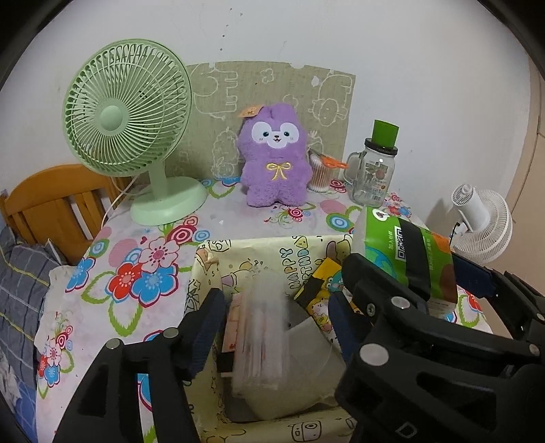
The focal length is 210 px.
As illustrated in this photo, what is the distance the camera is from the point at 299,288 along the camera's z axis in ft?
0.70

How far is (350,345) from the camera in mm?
71

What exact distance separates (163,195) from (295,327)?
14.04 inches

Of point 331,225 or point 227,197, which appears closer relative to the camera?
point 331,225

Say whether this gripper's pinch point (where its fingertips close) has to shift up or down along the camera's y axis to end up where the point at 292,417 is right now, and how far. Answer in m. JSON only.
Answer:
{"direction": "down", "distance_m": 0.101}

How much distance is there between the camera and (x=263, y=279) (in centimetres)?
18.6

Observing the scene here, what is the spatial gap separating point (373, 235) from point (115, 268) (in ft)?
1.12

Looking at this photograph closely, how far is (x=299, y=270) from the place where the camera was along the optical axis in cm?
19.9

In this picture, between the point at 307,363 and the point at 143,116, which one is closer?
the point at 307,363

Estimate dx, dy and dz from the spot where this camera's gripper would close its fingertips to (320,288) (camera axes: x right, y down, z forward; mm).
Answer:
(38, 8, 41)

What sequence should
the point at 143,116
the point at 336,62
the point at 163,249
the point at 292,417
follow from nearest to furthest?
1. the point at 292,417
2. the point at 143,116
3. the point at 163,249
4. the point at 336,62

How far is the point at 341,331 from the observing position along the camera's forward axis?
0.08 meters

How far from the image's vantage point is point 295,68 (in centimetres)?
33.9

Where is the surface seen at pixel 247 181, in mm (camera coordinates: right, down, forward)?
(-50, -106, 379)

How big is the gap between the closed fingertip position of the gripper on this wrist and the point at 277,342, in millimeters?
44

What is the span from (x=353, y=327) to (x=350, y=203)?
0.39 m

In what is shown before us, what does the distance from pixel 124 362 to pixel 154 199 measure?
383 mm

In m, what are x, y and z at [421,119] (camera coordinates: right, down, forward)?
(0.413, -0.334, 0.413)

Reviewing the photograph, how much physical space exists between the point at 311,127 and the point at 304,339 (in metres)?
0.45

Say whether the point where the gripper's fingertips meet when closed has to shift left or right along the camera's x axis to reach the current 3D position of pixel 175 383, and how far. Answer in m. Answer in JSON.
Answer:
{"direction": "left", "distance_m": 0.030}

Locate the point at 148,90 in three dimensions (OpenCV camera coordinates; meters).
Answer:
(-0.156, -0.181, 0.175)

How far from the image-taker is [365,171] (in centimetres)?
38.1

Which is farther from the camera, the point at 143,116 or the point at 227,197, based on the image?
the point at 227,197

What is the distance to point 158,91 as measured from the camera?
0.18 m

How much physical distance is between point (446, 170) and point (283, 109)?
23.52 inches

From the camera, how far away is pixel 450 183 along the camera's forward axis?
0.56 metres

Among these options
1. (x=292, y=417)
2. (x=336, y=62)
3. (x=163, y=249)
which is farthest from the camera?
(x=336, y=62)
